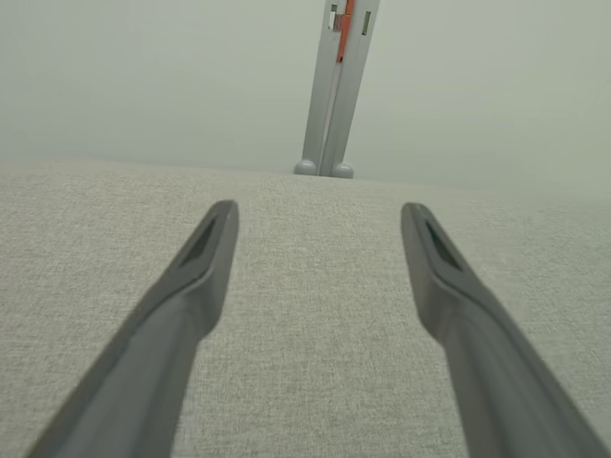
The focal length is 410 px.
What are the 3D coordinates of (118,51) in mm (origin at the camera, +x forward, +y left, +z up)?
(572, 276, 261)

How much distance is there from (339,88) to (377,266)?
1.468ft

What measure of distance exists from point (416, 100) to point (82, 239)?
0.58 meters

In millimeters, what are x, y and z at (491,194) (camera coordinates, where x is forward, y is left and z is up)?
(442, -204, 39)

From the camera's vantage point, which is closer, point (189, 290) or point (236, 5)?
point (189, 290)

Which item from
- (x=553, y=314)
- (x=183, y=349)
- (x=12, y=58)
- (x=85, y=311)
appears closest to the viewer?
(x=183, y=349)

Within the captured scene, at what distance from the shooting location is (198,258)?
8.4 cm

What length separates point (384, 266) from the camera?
0.949 feet

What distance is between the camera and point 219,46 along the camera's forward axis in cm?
58.8

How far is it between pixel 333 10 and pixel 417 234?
0.59m

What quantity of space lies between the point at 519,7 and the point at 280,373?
2.226ft

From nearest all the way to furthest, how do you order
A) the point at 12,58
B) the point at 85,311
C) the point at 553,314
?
the point at 85,311
the point at 553,314
the point at 12,58

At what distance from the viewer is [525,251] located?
33.8 centimetres

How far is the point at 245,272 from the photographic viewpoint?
26.4cm

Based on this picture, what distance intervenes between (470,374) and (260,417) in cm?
14.4

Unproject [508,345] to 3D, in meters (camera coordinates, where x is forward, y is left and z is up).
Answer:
(0.067, -0.033, -0.019)

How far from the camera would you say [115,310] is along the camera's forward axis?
0.23 meters

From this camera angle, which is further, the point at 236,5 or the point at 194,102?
the point at 194,102

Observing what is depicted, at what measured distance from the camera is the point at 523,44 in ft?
2.11

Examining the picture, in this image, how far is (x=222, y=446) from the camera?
7.02 inches

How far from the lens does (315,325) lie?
237mm

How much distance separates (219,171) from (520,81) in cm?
57.9

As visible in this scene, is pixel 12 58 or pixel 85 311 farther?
pixel 12 58
